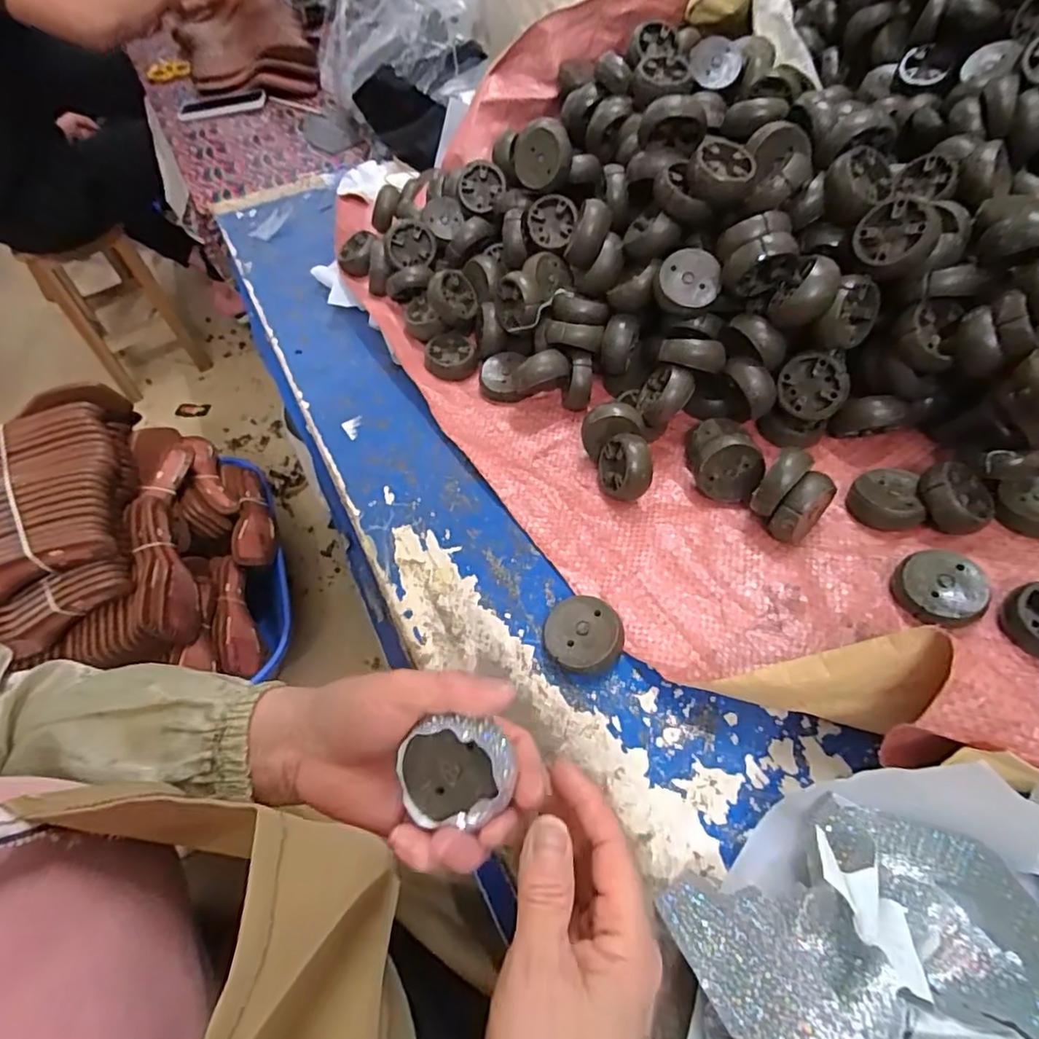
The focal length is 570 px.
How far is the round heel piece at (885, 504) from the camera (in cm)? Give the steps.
Endpoints: (845, 505), (924, 505)
Actual span ≈ 5.9 cm
Span in pixels = 924 − 845 = 79 px
Depth = focal length × actual span ÷ span in pixels = 570 × 5.9 ÷ 79 = 42.6 cm
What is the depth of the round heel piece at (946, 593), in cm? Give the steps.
Endpoints: (889, 588), (991, 588)
Actual span ≈ 6.8 cm
Span in pixels = 991 − 889 = 102 px
Depth = focal length × actual span ÷ span in pixels = 570 × 6.8 ÷ 102 = 38.0 cm
